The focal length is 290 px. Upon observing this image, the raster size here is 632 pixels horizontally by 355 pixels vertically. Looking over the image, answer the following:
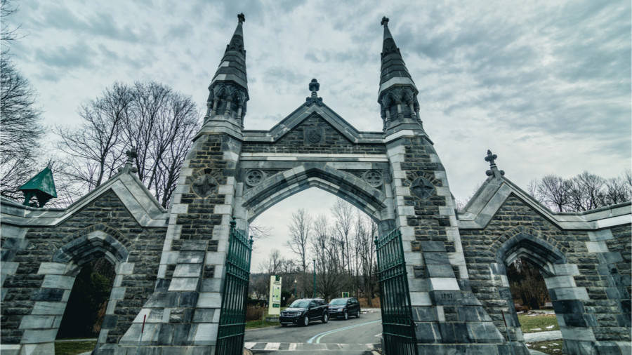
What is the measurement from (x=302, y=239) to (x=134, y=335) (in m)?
28.8

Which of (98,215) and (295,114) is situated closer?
(98,215)

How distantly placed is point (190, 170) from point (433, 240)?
6104 mm

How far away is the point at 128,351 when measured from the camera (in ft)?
17.3

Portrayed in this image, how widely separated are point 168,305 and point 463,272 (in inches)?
243

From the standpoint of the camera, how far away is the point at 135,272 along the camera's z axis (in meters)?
6.50

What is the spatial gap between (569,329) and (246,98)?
10252mm

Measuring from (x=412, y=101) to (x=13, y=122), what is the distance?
16.4 m

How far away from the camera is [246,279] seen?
718 centimetres

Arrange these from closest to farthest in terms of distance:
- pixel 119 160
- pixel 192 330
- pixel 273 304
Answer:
pixel 192 330, pixel 119 160, pixel 273 304

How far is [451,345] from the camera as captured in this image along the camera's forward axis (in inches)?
219

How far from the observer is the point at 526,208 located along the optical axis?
7645mm

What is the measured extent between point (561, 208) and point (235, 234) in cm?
3208

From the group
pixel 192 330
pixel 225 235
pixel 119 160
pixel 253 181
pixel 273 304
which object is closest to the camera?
pixel 192 330

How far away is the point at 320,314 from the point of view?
1681cm

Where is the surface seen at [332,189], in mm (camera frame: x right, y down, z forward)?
(468, 328, 8312)

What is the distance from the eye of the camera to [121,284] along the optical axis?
6391 mm

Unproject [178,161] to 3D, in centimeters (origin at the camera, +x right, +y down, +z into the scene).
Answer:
(-765, -92, 1634)

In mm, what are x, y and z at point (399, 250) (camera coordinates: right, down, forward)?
(1803, 1590, 6355)

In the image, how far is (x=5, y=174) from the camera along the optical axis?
518 inches

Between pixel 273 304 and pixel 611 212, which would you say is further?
pixel 273 304

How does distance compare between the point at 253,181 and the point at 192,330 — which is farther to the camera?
the point at 253,181

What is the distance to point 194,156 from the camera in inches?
295
